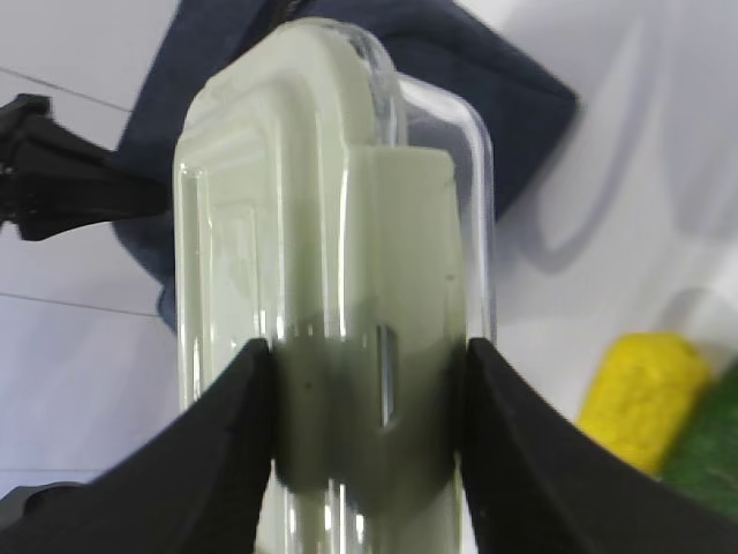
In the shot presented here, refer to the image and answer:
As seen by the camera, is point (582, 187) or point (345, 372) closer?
point (345, 372)

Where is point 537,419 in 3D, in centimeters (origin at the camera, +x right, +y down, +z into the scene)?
(2.5, 2.4, 8.5)

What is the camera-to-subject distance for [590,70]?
348mm

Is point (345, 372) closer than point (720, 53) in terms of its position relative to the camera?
Yes

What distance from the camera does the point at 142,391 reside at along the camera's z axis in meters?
1.28

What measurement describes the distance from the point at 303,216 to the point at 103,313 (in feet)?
3.91

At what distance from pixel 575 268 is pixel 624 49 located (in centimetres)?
13.0

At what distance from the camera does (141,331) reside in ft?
3.99

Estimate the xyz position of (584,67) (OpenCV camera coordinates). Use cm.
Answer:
(13.1, -11.7, 35.2)

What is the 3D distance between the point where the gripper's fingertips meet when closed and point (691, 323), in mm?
217

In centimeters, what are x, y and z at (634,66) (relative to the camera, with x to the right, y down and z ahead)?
(14.9, -10.7, 32.3)

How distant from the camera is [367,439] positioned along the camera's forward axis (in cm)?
9.5

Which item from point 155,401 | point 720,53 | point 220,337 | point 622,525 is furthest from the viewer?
point 155,401

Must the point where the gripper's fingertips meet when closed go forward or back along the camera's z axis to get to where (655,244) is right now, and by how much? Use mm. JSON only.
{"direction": "forward", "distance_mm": 175}

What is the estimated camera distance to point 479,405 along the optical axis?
0.10 m

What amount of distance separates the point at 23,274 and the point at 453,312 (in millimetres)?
1164

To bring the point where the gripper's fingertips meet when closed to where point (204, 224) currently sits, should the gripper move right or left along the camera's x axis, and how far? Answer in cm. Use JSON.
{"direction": "left", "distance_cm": 4.3}

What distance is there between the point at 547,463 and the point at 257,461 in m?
0.05

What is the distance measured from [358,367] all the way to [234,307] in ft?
0.16

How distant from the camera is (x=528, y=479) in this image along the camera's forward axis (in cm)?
7.1

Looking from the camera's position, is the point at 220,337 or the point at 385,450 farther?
the point at 220,337

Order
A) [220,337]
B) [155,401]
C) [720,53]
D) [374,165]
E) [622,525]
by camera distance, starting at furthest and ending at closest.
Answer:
[155,401]
[720,53]
[220,337]
[374,165]
[622,525]

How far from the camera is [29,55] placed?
2.967 ft

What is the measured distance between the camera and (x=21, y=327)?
1.10m

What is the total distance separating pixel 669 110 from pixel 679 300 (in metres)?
0.10

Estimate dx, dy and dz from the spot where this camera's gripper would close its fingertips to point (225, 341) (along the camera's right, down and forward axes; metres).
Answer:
(-0.034, -0.005, 0.017)

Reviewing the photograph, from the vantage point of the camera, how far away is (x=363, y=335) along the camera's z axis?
95 mm
